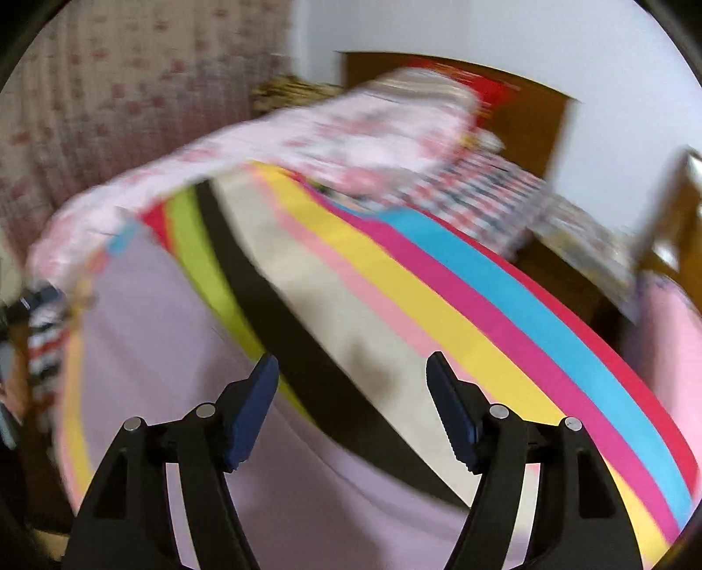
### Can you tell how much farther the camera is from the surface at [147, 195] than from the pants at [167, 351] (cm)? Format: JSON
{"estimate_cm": 31.7}

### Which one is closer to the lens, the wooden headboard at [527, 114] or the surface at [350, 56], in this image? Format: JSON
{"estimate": "wooden headboard at [527, 114]"}

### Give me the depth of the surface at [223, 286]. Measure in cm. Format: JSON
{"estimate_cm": 26.0}

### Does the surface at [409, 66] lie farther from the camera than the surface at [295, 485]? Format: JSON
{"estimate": true}

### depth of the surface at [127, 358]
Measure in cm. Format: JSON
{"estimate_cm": 20.9}

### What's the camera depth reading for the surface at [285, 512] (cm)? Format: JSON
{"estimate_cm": 13.7}

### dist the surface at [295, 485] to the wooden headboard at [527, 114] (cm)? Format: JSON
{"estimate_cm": 146.1}

